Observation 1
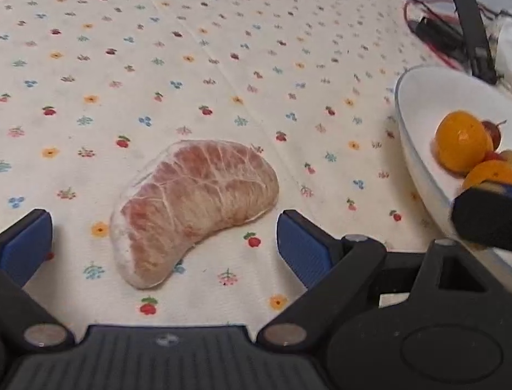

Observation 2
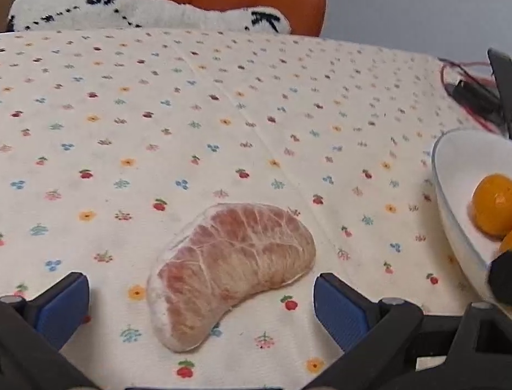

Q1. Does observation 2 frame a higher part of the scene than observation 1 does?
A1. Yes.

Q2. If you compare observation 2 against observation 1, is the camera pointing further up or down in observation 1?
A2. Down.

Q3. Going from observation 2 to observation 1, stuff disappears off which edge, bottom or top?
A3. Top.

